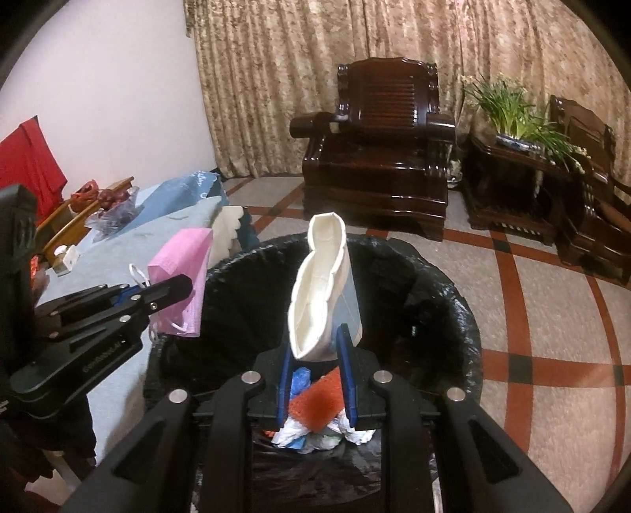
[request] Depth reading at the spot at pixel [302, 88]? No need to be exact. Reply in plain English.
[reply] Depth: 1624 millimetres.
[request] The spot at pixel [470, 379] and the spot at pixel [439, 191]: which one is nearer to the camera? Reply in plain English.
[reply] The spot at pixel [470, 379] is closer.
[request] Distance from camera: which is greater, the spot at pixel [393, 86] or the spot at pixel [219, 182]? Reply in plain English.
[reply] The spot at pixel [393, 86].
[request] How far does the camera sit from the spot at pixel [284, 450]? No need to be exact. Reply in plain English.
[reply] 293 millimetres or so.
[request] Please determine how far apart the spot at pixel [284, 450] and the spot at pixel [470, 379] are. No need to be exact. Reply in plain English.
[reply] Around 291 millimetres, point to point.
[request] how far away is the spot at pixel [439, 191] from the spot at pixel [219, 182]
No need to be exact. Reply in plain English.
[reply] Roughly 1043 millimetres in a straight line.
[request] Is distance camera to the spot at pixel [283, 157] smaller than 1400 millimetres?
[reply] no
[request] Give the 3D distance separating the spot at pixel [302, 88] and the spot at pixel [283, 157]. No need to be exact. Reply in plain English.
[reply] ~707 millimetres
